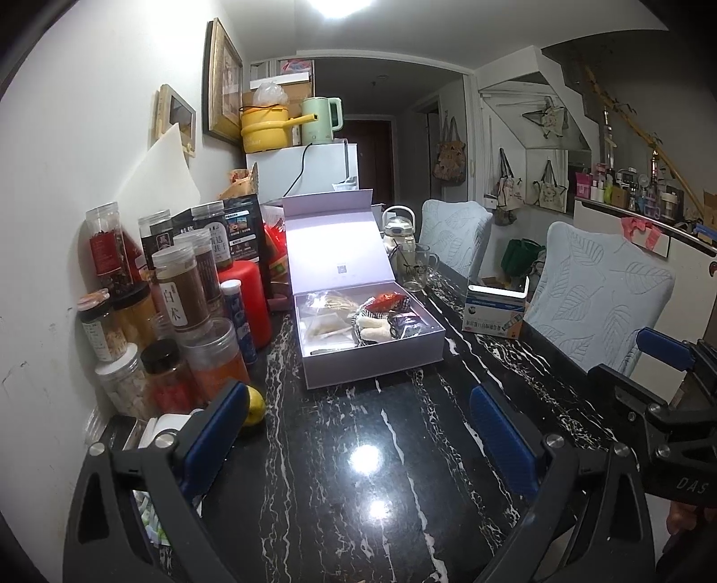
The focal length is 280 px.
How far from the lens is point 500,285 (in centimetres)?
221.7

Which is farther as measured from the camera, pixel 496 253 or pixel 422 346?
pixel 496 253

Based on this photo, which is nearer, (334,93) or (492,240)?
(492,240)

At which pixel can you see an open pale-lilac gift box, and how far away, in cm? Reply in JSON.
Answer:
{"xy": [372, 370], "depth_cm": 40.1}

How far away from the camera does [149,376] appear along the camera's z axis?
0.277m

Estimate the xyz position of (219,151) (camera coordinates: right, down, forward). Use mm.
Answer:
(-554, -609, 888)

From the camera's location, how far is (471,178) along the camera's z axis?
1922 millimetres

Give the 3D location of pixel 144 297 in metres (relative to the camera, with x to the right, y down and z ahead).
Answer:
(-0.319, -0.009, 0.323)

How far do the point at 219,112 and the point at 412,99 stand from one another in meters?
2.742

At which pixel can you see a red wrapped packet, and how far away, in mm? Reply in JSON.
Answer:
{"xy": [386, 305], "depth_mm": 484}

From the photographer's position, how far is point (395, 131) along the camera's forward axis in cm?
350.8

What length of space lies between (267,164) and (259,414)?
1.111 meters

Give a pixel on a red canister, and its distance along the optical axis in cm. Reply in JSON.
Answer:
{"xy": [248, 299], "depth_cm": 44.2}

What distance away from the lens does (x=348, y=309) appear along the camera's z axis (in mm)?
511

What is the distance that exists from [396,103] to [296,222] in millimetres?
3194

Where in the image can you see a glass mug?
(415, 267)

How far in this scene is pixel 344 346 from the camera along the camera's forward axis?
0.480m

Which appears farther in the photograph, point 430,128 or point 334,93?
point 430,128

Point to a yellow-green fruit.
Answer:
[253,403]

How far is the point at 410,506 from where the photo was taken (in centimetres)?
21.6

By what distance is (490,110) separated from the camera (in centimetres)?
167.0

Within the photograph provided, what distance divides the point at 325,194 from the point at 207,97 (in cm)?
62.5

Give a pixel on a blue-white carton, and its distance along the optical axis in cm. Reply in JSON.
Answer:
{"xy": [495, 311], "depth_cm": 46.3}
